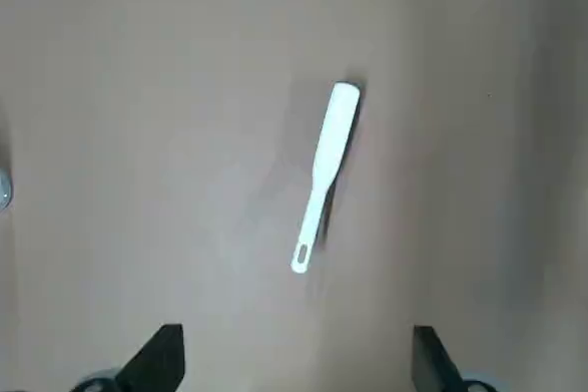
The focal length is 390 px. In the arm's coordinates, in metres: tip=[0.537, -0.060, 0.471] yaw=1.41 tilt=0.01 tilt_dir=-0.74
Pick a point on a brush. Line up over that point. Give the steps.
Brush: pixel (331, 149)
Where the gripper would land: (322, 201)
Error right in the picture: about 0.013 m
Error up in the picture: about 0.075 m
Picture right, in the arm's axes = (cos(yaw), sin(yaw)) = (cos(1.41), sin(1.41)) = (0.160, 0.987)
Picture up, in the arm's axes = (-sin(yaw), cos(yaw)) = (-0.987, 0.160)
Move = error right * picture right + error up * picture up = 0.013 * (0.160, 0.987) + 0.075 * (-0.987, 0.160) = (-0.072, 0.025) m
Target = tip + move = (0.537, -0.060) + (-0.072, 0.025) = (0.465, -0.035) m
Distance to move = sqrt((-0.072)^2 + 0.025^2) = 0.076 m
Lined up before moving (within 0.02 m)? 0.076 >= 0.02, so no
